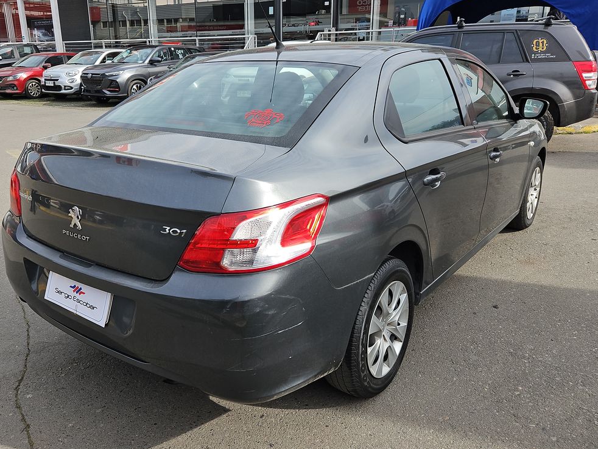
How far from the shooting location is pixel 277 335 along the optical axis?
6.80ft

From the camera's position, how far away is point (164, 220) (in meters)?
2.08

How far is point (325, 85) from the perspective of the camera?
2.70 meters

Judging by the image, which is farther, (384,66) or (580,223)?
(580,223)

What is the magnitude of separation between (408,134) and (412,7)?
16.8 metres

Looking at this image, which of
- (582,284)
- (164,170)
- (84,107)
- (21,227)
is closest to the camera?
(164,170)

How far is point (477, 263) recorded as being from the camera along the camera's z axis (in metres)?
4.50

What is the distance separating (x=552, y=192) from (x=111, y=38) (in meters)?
23.4

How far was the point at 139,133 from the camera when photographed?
266cm

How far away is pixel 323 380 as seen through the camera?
2812 millimetres

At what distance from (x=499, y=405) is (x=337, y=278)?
1151mm

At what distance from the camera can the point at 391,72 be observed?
2.93 meters

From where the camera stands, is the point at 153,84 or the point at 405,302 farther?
the point at 153,84

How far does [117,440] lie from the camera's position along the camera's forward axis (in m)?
2.40

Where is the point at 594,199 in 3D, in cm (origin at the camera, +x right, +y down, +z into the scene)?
(319, -27, 621)

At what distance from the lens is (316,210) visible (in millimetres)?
2177

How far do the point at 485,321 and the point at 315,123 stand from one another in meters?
1.88

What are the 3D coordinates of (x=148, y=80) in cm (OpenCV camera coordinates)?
(-431, -411, 1551)

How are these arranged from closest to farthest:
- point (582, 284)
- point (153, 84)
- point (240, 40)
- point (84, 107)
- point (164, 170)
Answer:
point (164, 170), point (153, 84), point (582, 284), point (84, 107), point (240, 40)

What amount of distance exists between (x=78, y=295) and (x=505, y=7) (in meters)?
13.7

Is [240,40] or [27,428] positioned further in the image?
[240,40]

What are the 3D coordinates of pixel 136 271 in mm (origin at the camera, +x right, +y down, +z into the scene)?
(-648, 187, 2168)

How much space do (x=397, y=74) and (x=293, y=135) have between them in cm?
88
